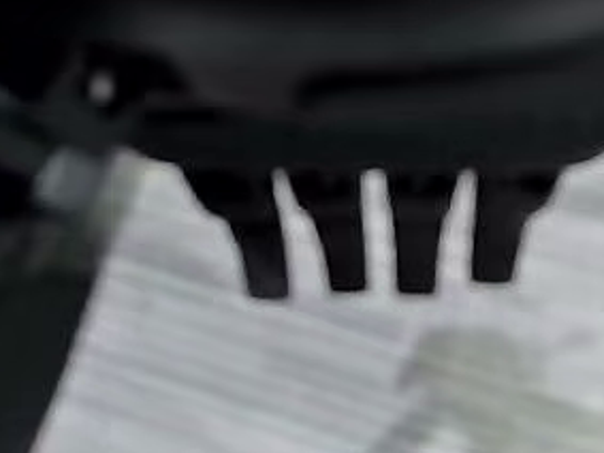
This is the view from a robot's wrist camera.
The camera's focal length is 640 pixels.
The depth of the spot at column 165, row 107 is 0.071 meters.
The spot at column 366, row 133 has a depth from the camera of 0.069 meters.
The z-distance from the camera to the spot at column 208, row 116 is 0.071 meters.
